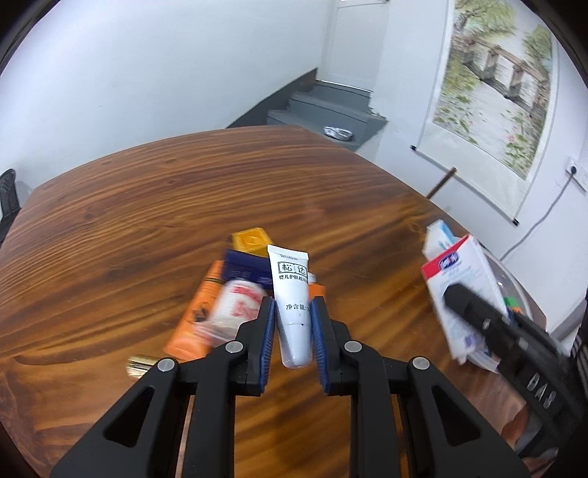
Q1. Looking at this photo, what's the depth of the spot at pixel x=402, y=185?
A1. approx. 47.2 cm

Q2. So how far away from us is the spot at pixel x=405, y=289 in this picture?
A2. approx. 24.2 cm

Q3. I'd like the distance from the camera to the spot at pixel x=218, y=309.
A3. approx. 16.3 cm

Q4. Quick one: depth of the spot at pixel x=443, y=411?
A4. approx. 4.3 cm

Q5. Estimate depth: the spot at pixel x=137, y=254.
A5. approx. 22.9 cm

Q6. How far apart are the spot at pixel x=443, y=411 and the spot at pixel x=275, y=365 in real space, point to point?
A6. approx. 14.4 cm

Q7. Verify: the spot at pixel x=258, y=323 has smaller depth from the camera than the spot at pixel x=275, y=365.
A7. yep

